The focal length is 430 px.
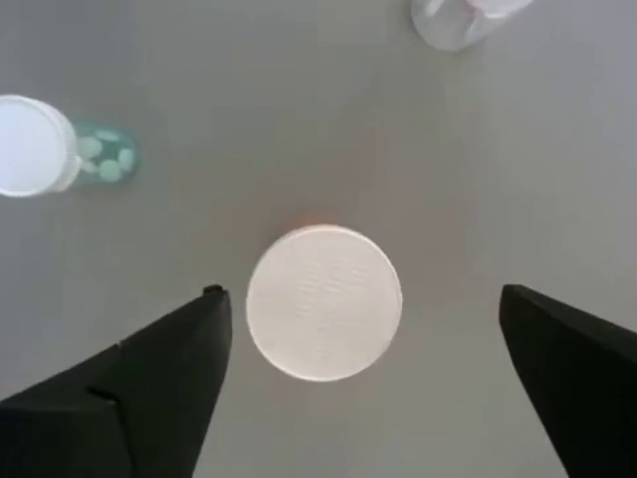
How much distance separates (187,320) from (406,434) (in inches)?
5.91

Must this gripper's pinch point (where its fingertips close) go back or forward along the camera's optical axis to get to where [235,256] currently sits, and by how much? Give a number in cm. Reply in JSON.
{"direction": "forward", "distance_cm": 8.0}

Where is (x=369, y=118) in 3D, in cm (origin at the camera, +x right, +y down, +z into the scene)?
(2.2, -5.1, 18.1)

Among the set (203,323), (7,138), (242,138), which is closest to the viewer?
(203,323)

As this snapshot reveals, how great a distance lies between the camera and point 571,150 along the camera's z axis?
18.4 cm

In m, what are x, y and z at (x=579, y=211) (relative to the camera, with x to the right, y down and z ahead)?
(0.117, -0.012, 0.188)

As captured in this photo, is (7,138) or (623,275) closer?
(7,138)

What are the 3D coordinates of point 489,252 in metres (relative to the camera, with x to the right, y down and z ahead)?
(0.076, 0.006, 0.191)

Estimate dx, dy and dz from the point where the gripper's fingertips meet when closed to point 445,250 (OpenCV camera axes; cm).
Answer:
(4.2, -1.3, 8.1)

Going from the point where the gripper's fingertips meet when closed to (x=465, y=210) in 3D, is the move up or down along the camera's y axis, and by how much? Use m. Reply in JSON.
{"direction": "up", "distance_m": 0.030}

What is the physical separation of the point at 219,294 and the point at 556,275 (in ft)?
0.52

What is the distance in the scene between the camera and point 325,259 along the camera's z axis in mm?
123

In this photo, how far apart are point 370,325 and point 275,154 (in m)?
0.09

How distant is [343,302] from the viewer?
0.12 metres

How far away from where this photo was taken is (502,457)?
0.664 ft

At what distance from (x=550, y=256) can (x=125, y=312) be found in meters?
0.19

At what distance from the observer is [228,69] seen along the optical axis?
17.6cm

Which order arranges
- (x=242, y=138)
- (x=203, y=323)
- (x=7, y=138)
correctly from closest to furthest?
(x=203, y=323) < (x=7, y=138) < (x=242, y=138)

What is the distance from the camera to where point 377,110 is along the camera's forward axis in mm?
181

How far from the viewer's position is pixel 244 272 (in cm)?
19.0

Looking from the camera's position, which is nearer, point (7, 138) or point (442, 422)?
point (7, 138)

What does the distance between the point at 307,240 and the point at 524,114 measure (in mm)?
122

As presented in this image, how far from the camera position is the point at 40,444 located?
0.05m

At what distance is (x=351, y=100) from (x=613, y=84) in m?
0.11

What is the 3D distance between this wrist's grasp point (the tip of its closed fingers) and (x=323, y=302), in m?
0.02

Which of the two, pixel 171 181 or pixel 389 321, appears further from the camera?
pixel 171 181

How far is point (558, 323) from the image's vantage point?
0.269 ft
